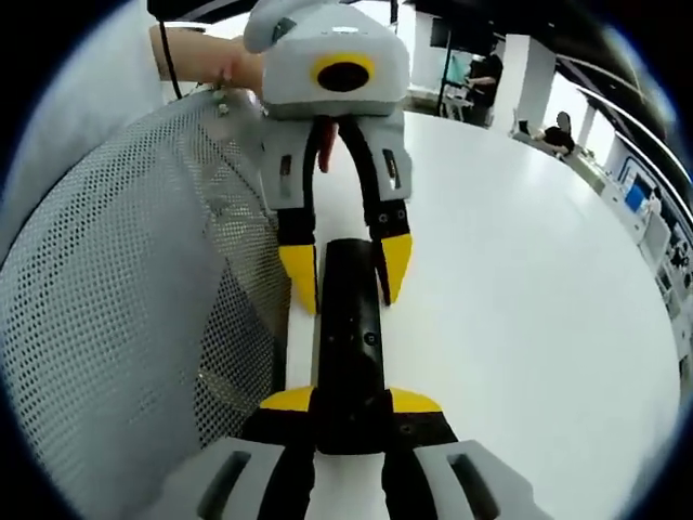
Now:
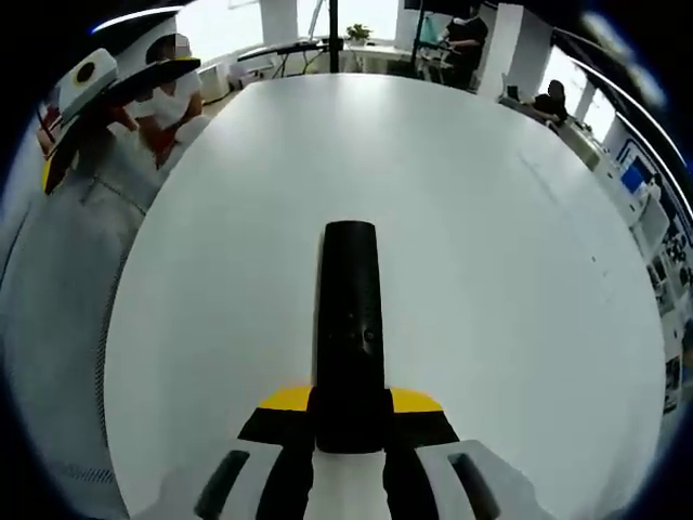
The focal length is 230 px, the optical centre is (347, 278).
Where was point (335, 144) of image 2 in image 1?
[476, 182]
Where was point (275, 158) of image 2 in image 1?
[441, 184]
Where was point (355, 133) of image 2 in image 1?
[481, 175]
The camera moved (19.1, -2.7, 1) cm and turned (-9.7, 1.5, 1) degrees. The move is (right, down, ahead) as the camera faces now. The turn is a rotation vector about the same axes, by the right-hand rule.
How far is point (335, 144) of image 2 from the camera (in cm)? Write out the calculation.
Same point in image 1: (476, 182)
Lens distortion: too large to triangulate
Depth ≈ 24.0 cm
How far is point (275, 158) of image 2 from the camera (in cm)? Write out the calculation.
Same point in image 1: (441, 184)
Lens distortion: too large to triangulate
Depth ≈ 22.5 cm
